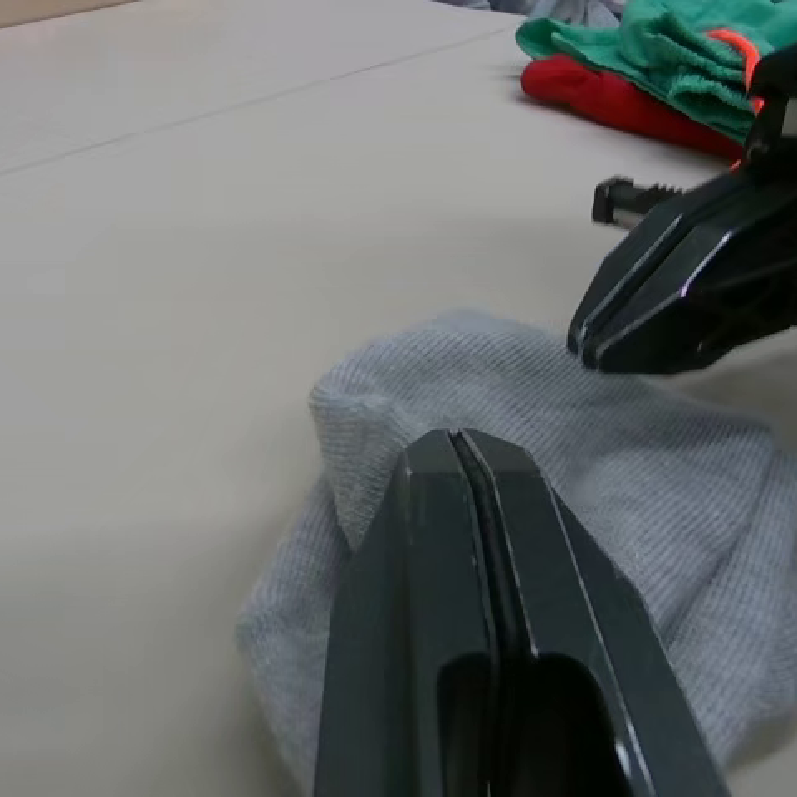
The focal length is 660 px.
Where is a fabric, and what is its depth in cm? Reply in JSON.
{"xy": [603, 98], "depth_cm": 38.1}
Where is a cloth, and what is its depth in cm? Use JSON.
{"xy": [684, 488], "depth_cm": 11.2}
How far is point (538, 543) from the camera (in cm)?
6.6
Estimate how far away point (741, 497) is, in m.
0.111
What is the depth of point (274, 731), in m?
0.081
